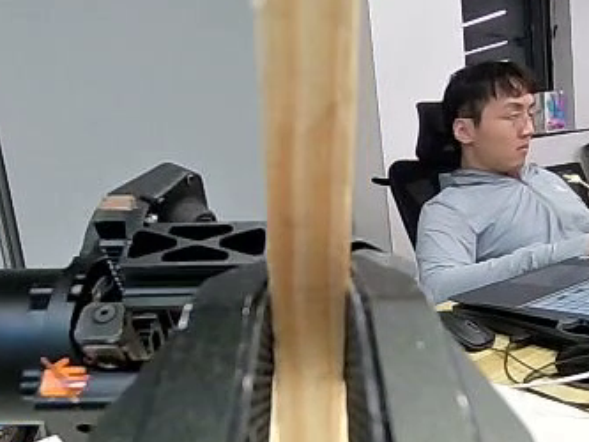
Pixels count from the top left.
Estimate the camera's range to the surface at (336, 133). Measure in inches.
2.8

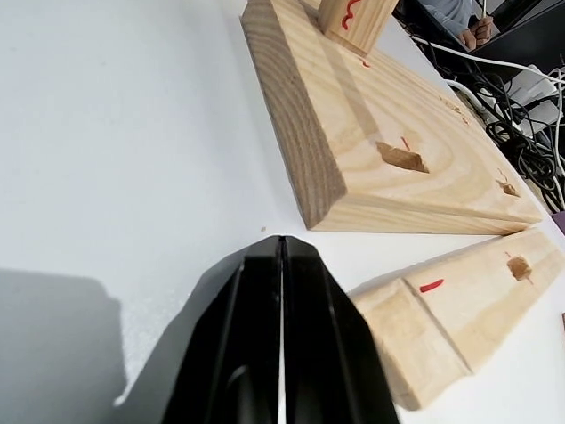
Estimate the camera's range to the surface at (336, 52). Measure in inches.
6.6

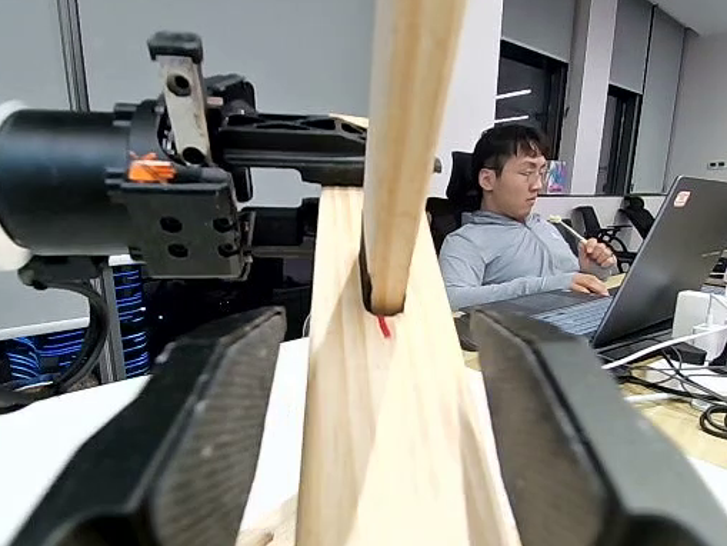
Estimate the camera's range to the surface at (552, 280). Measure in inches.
39.2

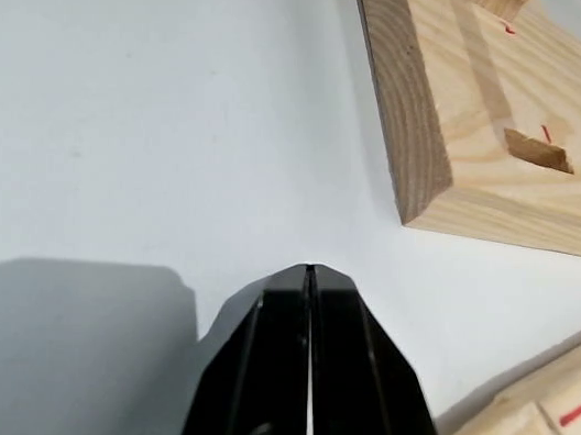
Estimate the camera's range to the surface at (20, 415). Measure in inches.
2.8

